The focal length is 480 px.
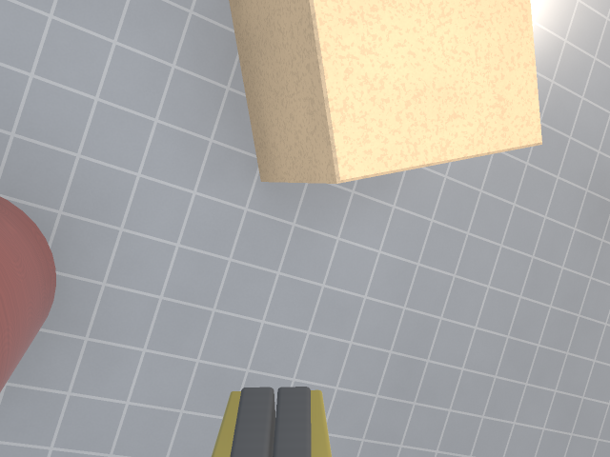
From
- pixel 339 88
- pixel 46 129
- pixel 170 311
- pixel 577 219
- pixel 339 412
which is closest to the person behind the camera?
pixel 339 88

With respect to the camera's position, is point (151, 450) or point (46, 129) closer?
point (46, 129)

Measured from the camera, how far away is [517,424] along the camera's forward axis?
268 mm

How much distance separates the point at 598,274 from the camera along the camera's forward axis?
0.278 meters

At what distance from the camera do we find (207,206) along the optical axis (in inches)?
7.89

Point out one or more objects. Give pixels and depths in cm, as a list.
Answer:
- box (384,84): 13.0 cm

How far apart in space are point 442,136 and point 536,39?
15.3 centimetres

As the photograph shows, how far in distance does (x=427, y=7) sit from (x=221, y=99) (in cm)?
9.5

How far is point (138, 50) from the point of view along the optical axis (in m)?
0.186

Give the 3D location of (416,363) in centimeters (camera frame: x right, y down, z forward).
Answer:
(5.6, 6.8, 24.2)

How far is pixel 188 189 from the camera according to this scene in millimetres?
197

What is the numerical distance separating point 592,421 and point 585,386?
0.024 metres

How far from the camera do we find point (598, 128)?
26.7 cm

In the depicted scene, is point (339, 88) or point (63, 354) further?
point (63, 354)

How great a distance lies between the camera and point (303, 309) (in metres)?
0.219

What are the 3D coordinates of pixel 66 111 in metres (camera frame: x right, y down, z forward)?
(-0.089, -0.043, 0.180)

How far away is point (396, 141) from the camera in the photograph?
0.132 m

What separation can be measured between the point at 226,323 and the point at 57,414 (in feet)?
0.240
